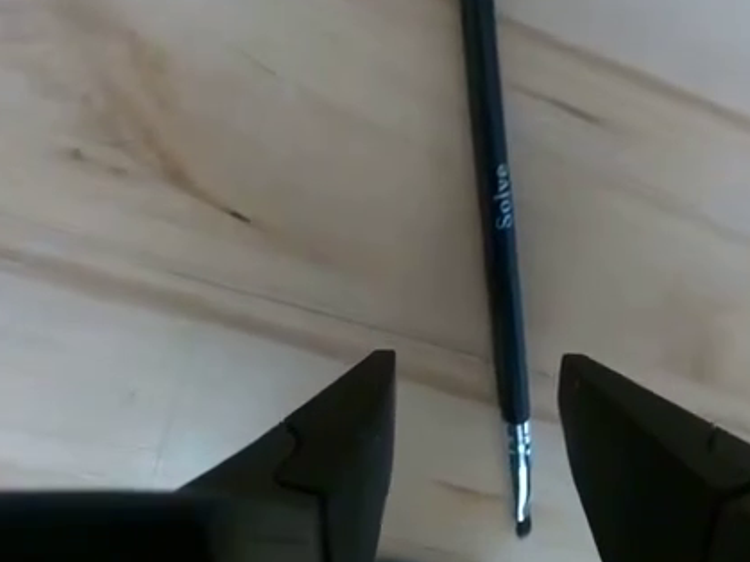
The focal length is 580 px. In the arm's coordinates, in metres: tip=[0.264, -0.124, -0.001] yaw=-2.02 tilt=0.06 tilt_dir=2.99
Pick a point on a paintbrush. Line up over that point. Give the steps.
Paintbrush: at (494, 256)
Spot straight below the gripper: (475, 346)
Error right in the picture ≈ 0.003 m
Error up in the picture ≈ 0.020 m
Picture right, in the arm's axes = (cos(yaw), sin(yaw)) = (cos(-2.02), sin(-2.02)) = (-0.434, -0.901)
Picture up, in the arm's axes = (-sin(yaw), cos(yaw)) = (0.901, -0.434)
Move = error right × picture right + error up × picture up = 0.003 × (-0.434, -0.901) + 0.020 × (0.901, -0.434) = (0.017, -0.011) m
Target = tip + move = (0.264, -0.124) + (0.017, -0.011) = (0.281, -0.135) m
Length of the move = √(0.017² + (-0.011)²) = 0.02025 m
Lined up before moving (within 0.02 m)? 0.02025 ≥ 0.02, so no
